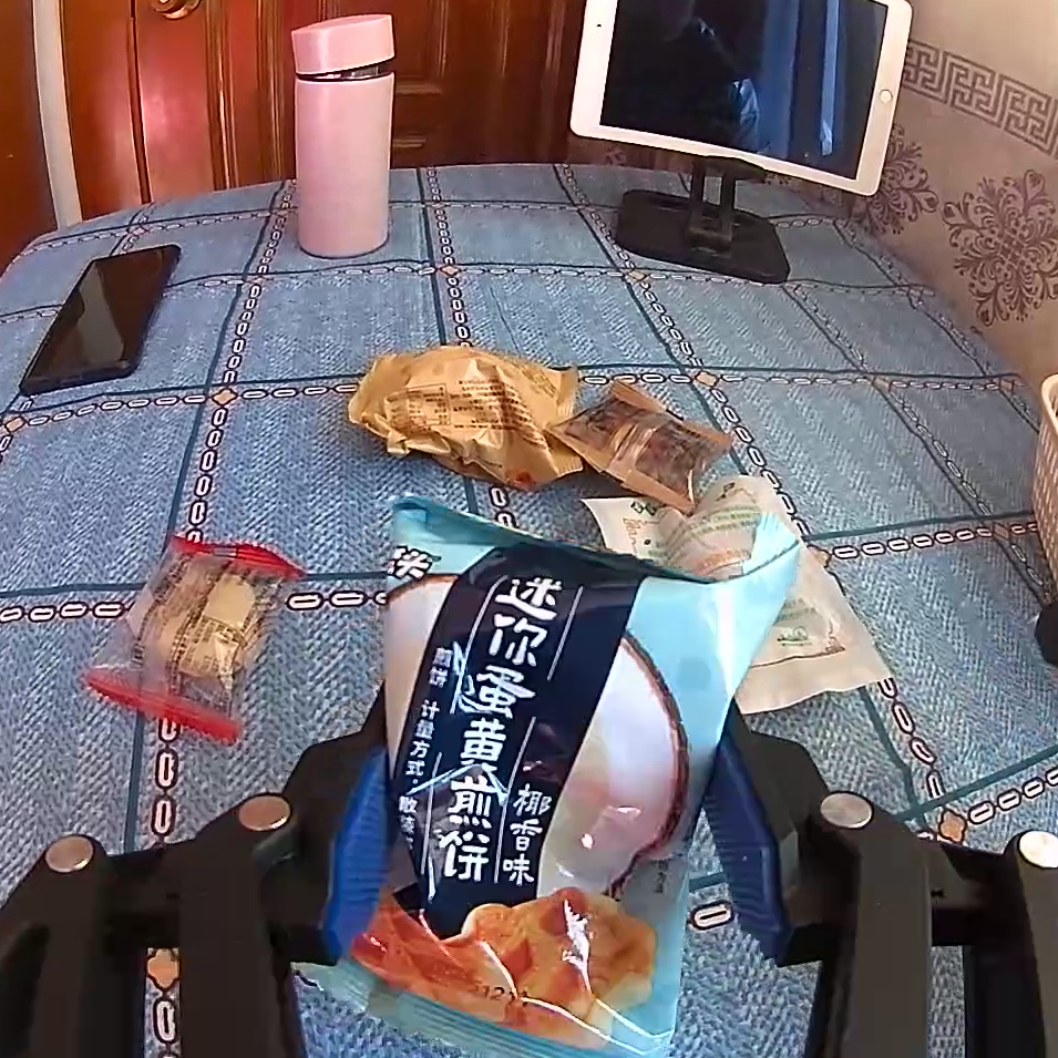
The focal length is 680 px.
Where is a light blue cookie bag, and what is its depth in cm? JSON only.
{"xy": [558, 688], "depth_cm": 9.4}
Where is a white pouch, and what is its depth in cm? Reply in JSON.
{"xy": [818, 648], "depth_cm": 22.2}
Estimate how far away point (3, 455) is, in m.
0.258
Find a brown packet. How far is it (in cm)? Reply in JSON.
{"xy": [626, 439], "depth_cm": 27.5}
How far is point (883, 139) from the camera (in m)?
0.408
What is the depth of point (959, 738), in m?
0.211
